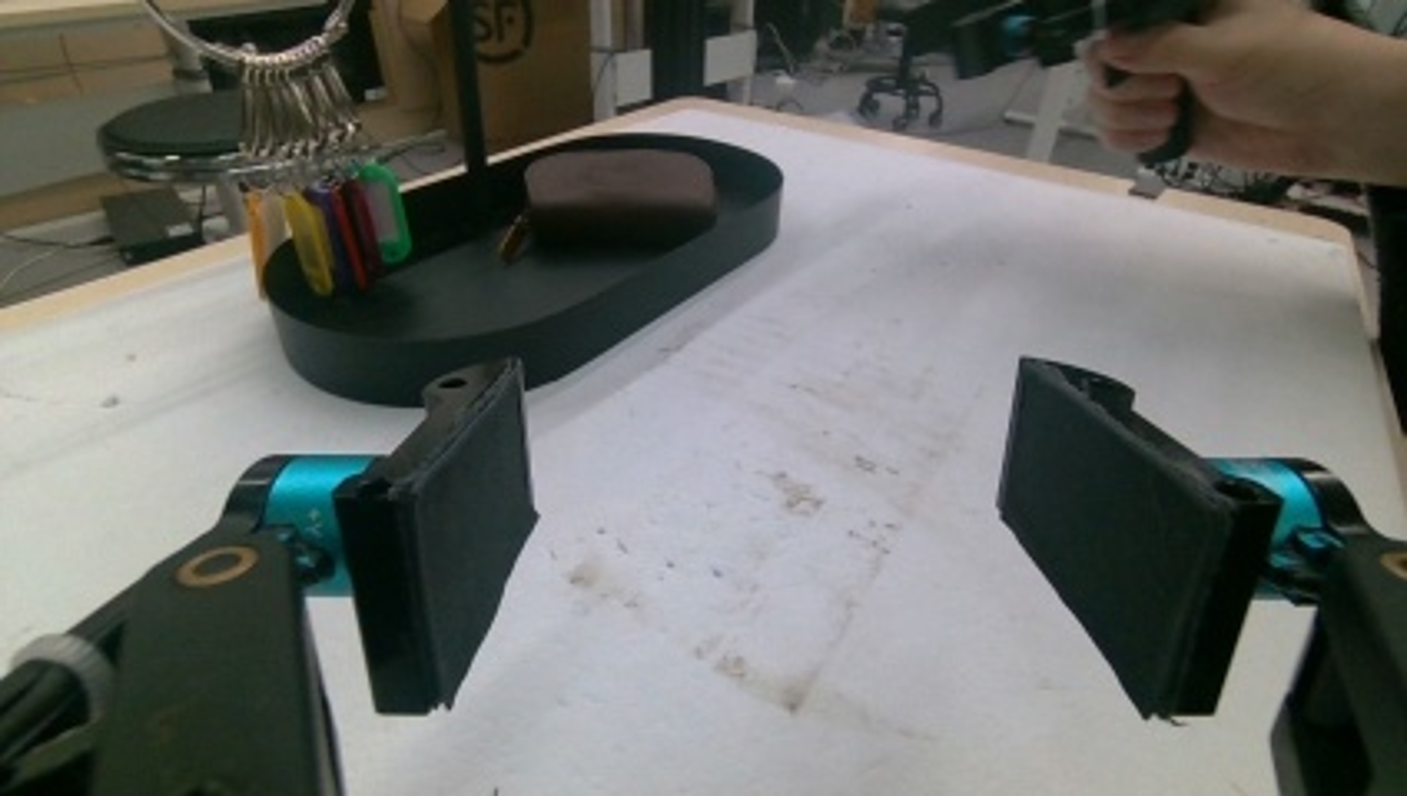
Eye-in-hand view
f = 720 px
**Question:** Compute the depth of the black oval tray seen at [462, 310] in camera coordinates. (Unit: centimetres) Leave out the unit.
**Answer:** 33.5

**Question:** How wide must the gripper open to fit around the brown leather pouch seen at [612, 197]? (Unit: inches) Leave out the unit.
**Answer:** 4.0

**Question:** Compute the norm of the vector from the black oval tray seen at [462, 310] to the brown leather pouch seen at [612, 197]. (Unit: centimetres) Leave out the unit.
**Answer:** 10.7

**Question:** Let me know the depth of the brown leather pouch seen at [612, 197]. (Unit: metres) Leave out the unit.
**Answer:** 0.390

